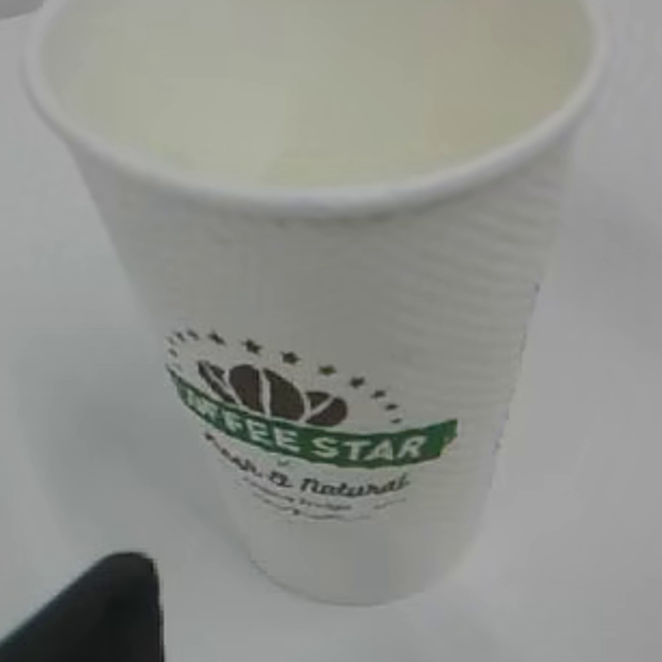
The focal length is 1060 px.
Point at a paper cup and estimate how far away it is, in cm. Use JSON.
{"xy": [315, 111], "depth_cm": 21.1}
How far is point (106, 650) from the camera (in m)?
0.099
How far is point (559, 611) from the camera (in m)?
0.221
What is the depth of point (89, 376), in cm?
27.0
